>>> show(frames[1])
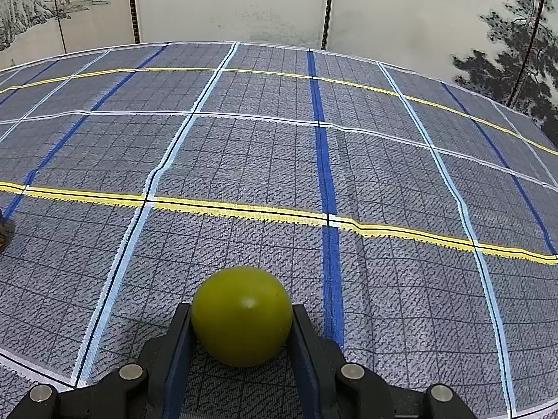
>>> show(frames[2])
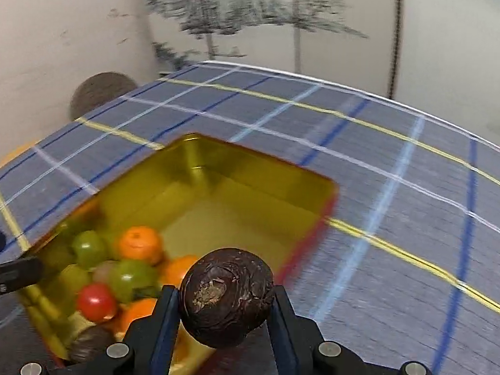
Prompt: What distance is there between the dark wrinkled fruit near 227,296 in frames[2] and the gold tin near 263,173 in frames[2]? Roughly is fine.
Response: About 8 in apart.

